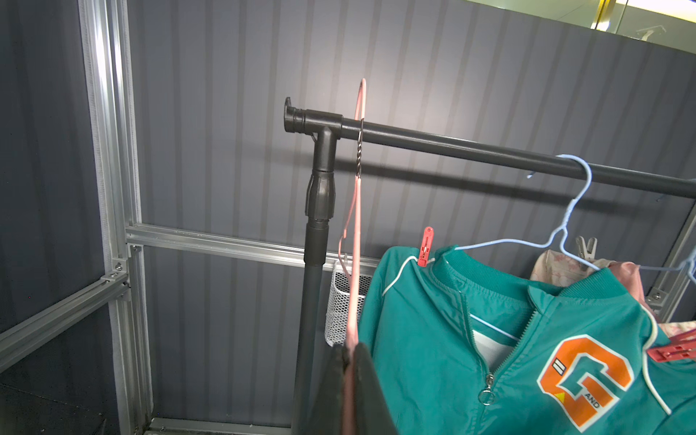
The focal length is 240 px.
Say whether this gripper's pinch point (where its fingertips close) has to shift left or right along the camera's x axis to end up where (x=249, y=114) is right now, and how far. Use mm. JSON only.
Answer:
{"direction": "left", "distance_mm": 183}

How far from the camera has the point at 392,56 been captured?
1.426 feet

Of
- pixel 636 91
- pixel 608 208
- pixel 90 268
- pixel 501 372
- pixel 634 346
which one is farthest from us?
pixel 608 208

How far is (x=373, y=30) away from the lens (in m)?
0.424

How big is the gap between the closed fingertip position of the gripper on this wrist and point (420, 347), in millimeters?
305

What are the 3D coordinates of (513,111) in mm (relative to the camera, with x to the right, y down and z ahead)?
(316, -190, 466)

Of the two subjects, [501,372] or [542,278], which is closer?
[501,372]

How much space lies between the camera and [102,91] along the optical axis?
40.1 centimetres

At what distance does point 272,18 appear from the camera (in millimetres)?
413

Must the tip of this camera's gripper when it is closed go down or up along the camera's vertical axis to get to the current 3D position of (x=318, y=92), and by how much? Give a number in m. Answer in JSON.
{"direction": "up", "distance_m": 0.263}

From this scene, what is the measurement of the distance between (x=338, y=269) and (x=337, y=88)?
0.327 meters

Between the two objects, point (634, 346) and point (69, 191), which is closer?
point (634, 346)

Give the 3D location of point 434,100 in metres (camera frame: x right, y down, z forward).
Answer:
(0.161, -0.204, 0.456)

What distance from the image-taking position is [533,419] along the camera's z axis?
12.70 inches

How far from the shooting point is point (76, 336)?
0.428 meters

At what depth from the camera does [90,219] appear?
16.74 inches

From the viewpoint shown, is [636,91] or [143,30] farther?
[636,91]

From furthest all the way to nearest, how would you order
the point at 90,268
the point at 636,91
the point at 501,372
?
the point at 636,91
the point at 90,268
the point at 501,372

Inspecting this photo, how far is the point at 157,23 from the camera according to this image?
409 mm

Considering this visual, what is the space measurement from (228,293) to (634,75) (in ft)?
2.987

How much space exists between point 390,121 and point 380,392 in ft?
1.491

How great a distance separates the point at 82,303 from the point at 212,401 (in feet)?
1.254

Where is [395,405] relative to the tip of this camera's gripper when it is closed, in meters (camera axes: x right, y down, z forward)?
(0.071, 0.216, 0.271)

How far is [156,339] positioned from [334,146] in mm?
629

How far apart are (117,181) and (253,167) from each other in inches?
9.58

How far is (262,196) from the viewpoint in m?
0.492

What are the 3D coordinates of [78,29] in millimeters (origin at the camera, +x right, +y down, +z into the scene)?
(-412, -269, 371)
